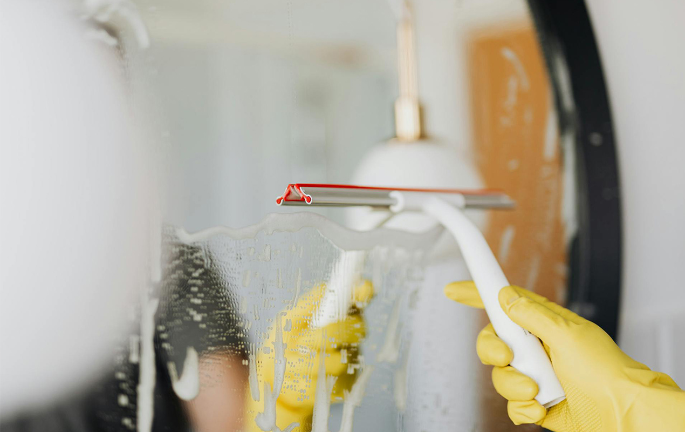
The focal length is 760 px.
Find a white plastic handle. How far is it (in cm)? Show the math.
Position in the image: (489, 295)
Edge pixels: (433, 197), (555, 404)
Apparent span = √((555 − 433)² + (404 − 197)²) = 240 px
True span ≈ 16.5 cm
Distance from the camera = focal length × true span / apparent span = 760 × 16.5 / 240 = 52.2 cm
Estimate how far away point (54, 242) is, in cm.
52.7
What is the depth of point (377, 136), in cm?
62.1
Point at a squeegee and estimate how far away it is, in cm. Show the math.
Position in the image: (469, 249)
Edge pixels: (294, 183), (563, 393)
Apparent span = √((563 − 294)² + (393 − 183)²) = 341 px
True span ≈ 23.9 cm
Distance from the camera = focal length × true span / apparent span = 760 × 23.9 / 341 = 53.3 cm
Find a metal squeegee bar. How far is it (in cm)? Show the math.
Position in the image: (383, 195)
Edge pixels: (280, 195), (512, 201)
Apparent span = √((512 − 280)² + (201 − 195)²) = 232 px
True span ≈ 16.2 cm
Distance from the camera = focal length × true span / apparent span = 760 × 16.2 / 232 = 53.1 cm
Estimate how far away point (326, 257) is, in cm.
54.9
